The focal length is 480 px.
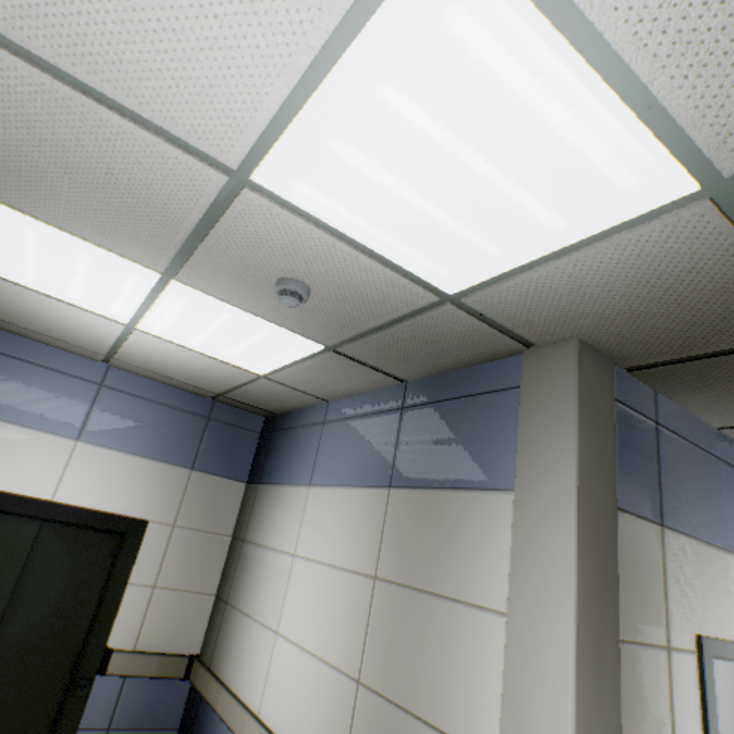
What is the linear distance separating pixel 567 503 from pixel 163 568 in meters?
3.62

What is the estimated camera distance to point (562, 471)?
6.65 feet

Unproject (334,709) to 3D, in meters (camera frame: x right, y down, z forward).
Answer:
(-0.18, 1.83, 2.67)

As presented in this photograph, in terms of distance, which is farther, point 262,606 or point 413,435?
point 262,606

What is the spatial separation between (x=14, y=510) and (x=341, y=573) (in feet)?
8.59

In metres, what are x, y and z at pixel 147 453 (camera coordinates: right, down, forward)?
(-1.98, 0.77, 4.29)

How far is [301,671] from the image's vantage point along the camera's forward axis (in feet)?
9.91

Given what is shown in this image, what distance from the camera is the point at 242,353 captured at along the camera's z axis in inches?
128

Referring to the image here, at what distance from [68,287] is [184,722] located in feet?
11.9

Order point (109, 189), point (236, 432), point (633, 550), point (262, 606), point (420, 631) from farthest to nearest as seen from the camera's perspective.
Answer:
point (236, 432)
point (262, 606)
point (420, 631)
point (633, 550)
point (109, 189)

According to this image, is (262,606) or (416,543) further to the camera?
(262,606)

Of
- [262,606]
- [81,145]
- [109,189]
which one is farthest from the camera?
[262,606]

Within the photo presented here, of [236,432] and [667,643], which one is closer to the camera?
[667,643]

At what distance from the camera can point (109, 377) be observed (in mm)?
4213

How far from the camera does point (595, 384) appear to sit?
7.22ft

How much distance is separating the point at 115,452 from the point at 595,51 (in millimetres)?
4356

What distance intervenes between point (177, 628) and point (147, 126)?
4175mm

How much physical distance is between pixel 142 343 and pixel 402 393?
193 centimetres

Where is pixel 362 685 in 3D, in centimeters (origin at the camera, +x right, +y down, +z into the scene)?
(-3, 164, 257)

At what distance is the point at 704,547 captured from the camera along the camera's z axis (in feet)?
8.35

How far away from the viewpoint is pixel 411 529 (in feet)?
8.74

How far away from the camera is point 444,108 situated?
3.92 feet

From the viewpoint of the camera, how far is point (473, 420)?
2573mm
